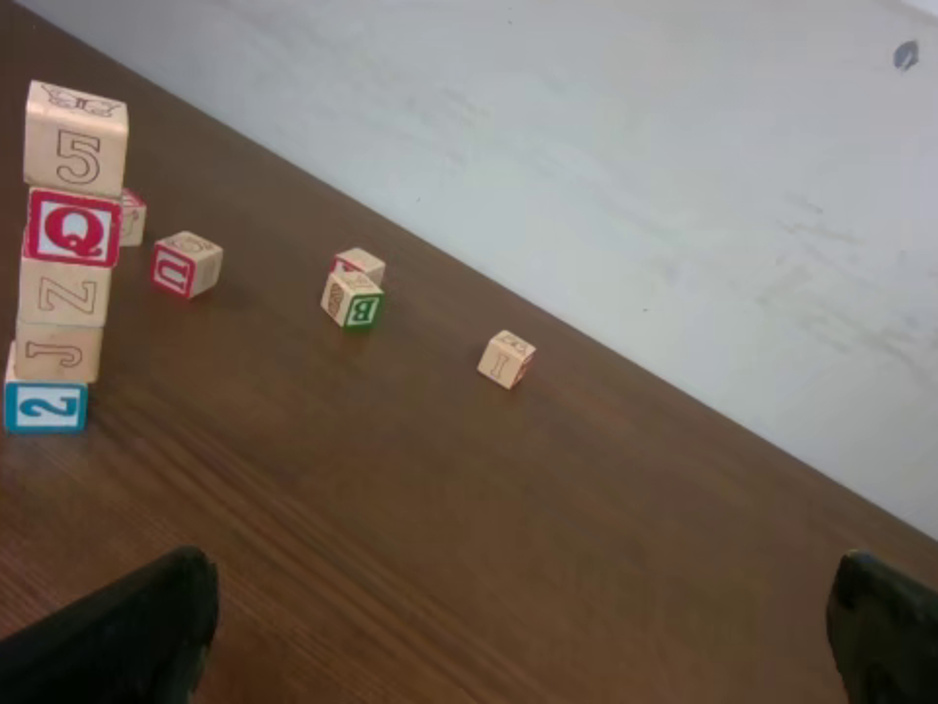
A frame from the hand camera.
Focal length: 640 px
Does the red-edged block at (77, 221) lie on the left-hand or right-hand side of the gripper?
a) left b) right
Answer: a
Along the direction of approach, how far does the red-edged block at (77, 221) lie ahead of the tips?
a) 47 mm b) 323 mm c) 90 mm d) 170 mm
Answer: d
